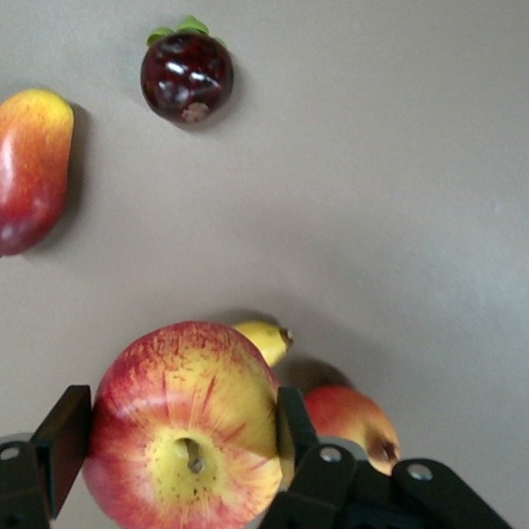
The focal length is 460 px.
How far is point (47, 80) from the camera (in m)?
0.340
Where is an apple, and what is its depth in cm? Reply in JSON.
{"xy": [182, 456], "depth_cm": 14.6}
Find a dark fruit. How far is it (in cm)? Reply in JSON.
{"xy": [188, 69], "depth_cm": 28.1}
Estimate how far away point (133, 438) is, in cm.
14.1
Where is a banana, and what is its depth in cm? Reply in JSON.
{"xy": [272, 338], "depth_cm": 33.2}
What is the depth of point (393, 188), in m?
0.332
